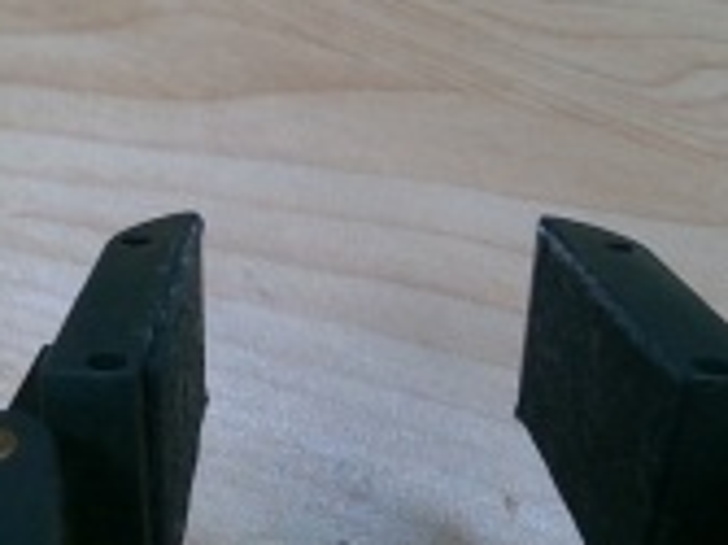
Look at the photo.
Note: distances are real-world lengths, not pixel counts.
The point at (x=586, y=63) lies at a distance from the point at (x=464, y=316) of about 63 mm.
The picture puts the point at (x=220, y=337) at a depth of 139 mm.
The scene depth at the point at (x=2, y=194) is 151 mm.
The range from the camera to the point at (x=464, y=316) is 145 mm.
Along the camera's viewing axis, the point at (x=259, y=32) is 178 mm out.
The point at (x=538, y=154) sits 165 mm from the camera.
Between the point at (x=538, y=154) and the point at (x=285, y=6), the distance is 58 mm.
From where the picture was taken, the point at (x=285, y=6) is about 183 mm away.
